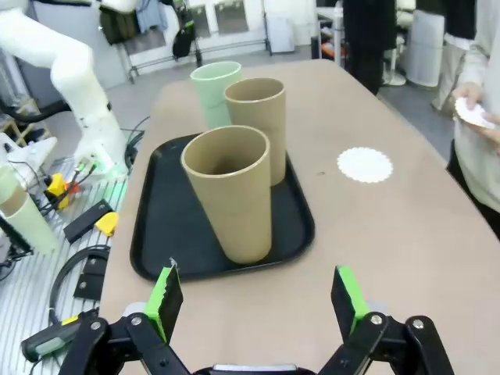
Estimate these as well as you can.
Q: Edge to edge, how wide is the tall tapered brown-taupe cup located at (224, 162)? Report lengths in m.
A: 0.074
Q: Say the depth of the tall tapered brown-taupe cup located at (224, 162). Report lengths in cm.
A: 31.9
